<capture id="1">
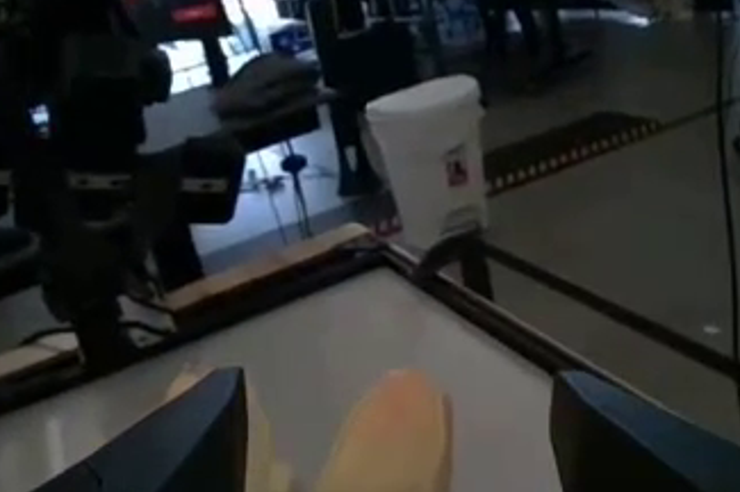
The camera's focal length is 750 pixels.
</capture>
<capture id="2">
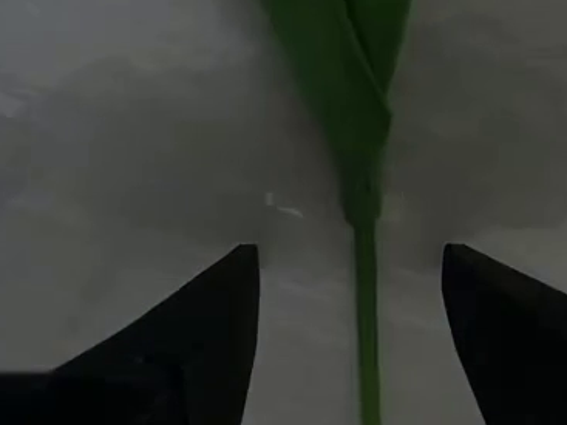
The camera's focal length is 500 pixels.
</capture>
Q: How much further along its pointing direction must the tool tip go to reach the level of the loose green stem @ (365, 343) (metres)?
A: approximately 0.007 metres
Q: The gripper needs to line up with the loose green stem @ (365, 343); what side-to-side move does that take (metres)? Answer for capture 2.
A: right by 0.005 metres
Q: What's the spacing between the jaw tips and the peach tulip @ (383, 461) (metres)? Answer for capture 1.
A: approximately 0.075 metres
